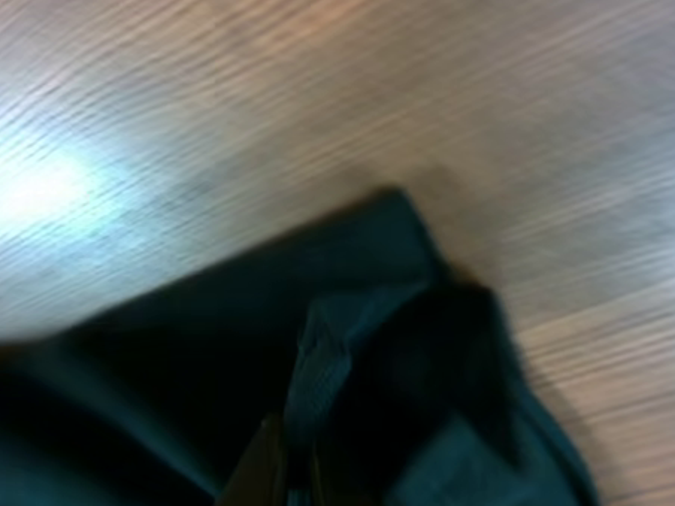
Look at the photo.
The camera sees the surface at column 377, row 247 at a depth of 16.5 cm.
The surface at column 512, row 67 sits 14.3 cm from the camera.
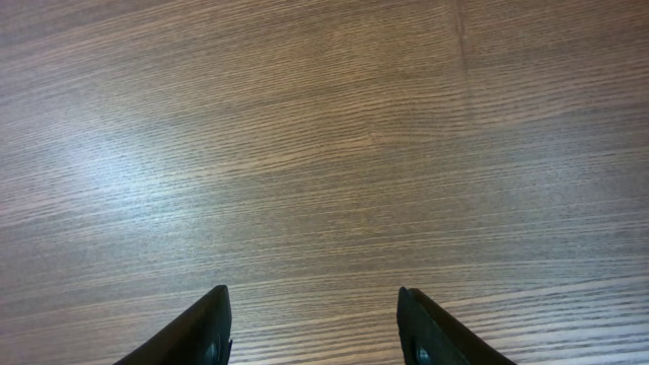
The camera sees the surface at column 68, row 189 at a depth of 27.4 cm.
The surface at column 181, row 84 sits 26.5 cm from the camera.
